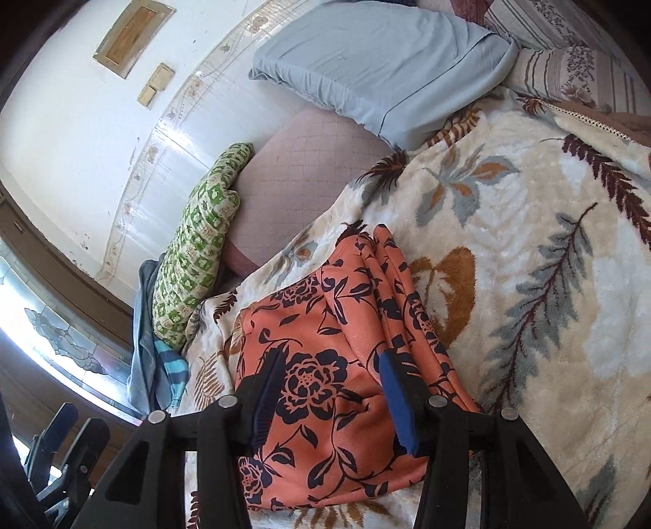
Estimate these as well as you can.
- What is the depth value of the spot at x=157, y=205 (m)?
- 0.826 metres.
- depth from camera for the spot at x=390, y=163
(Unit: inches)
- 15.5 inches.
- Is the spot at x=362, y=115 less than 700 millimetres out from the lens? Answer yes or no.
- Yes.
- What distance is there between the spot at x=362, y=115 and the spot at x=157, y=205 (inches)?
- 36.1 inches.
